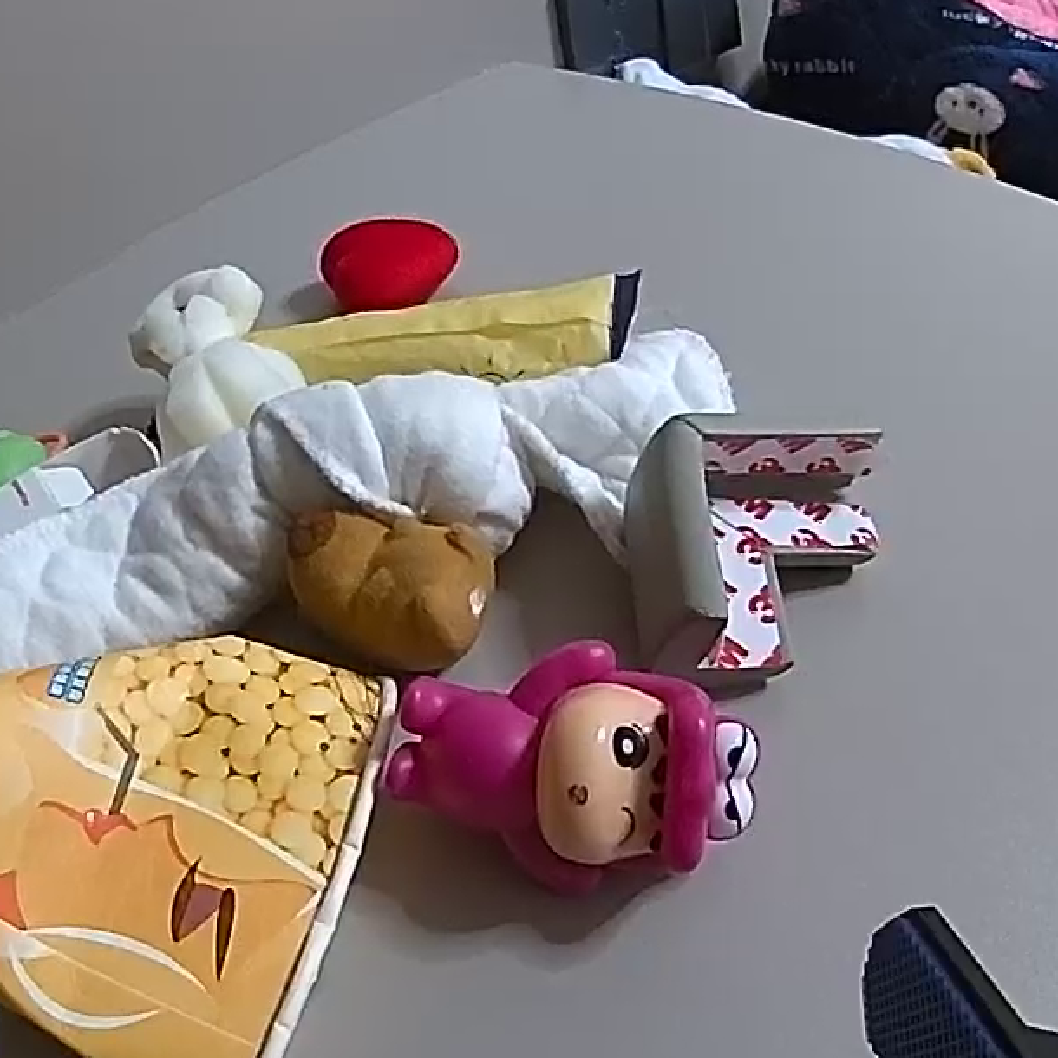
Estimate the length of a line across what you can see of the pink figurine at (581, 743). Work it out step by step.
Real size ≈ 4.1 cm
Edge pixels: (523, 867), (618, 668)
Apparent size = √((618 - 523)² + (867 - 668)²) = 221 px
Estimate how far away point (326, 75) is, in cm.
46.9
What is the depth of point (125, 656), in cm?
21.2
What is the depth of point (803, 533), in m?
0.238
